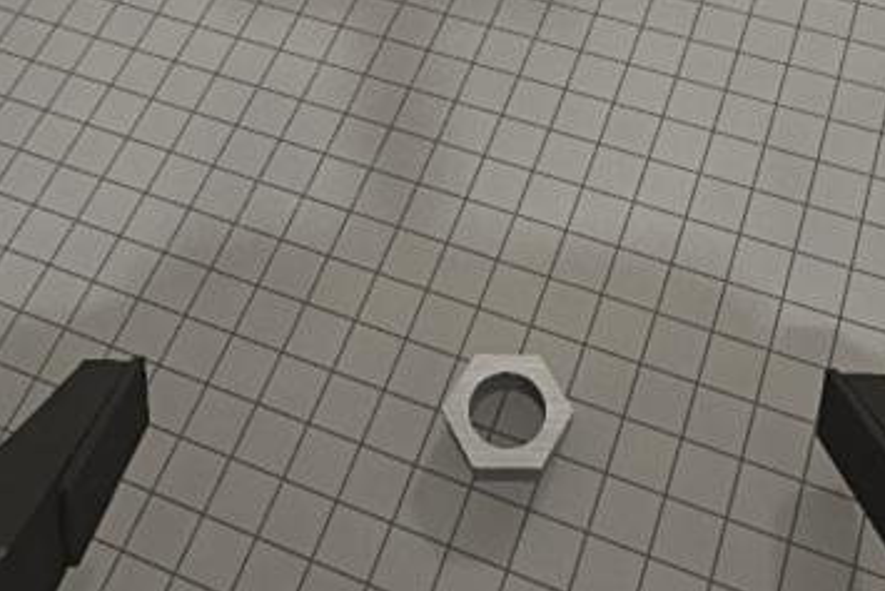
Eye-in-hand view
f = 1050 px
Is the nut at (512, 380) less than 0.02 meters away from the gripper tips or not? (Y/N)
Y.
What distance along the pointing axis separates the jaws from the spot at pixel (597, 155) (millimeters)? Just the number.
40
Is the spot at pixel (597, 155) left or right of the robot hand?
right
